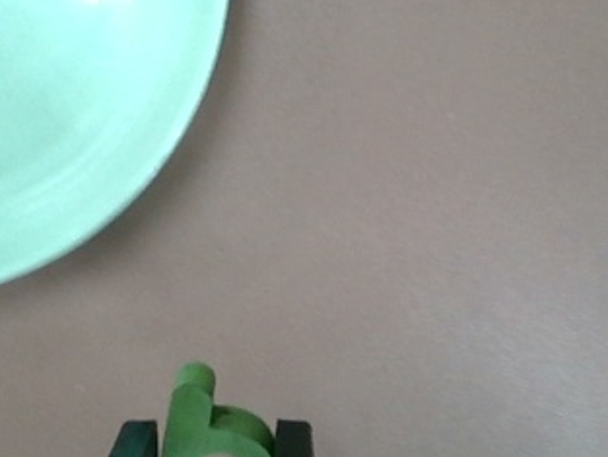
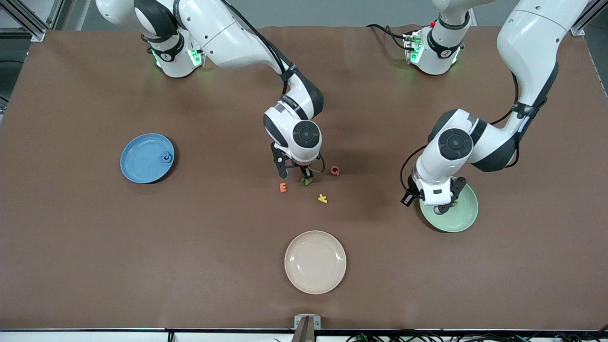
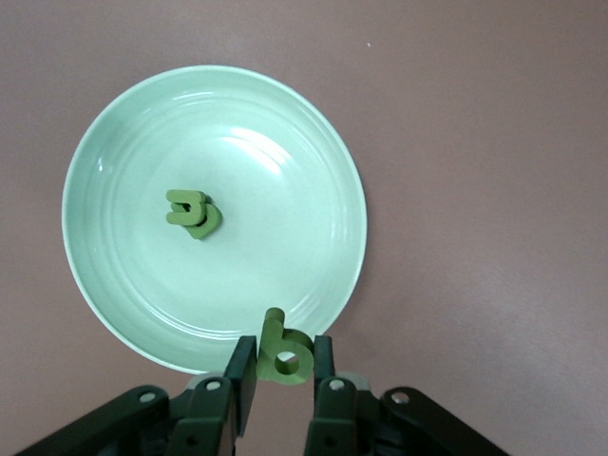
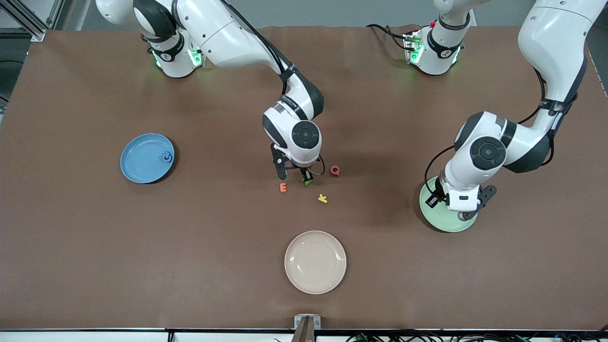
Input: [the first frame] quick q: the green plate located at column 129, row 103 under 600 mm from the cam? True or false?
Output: true
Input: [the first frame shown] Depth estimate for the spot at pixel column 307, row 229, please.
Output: The spot at pixel column 307, row 229 lies at roughly 249 mm from the camera.
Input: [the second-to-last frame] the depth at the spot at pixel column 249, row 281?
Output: The spot at pixel column 249, row 281 has a depth from the camera of 260 mm.
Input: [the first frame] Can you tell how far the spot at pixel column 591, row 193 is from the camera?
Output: The spot at pixel column 591, row 193 sits 255 mm from the camera.
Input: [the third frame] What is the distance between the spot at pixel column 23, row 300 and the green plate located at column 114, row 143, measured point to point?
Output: The segment joining the spot at pixel column 23, row 300 and the green plate located at column 114, row 143 has a length of 144 mm.
